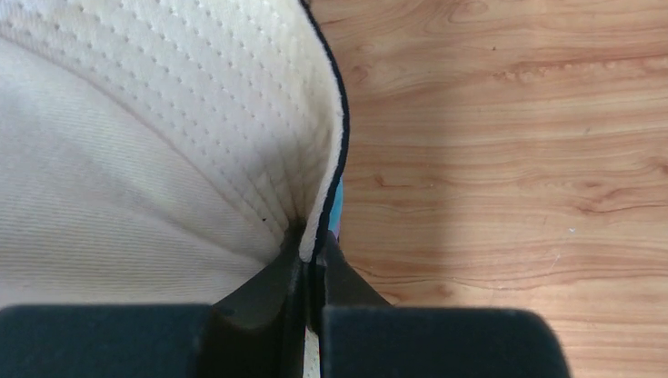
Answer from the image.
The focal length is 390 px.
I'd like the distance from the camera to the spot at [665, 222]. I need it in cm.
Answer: Estimated at 21.4 centimeters.
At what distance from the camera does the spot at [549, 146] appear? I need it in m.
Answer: The spot at [549, 146] sits about 0.233 meters away.
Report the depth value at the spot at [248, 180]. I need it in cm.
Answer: Estimated at 16.8 centimeters.
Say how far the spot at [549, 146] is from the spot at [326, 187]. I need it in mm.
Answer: approx 173 millimeters
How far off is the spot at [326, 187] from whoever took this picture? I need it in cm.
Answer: Maybe 12.3 centimeters.
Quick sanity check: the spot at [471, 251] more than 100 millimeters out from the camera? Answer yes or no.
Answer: yes
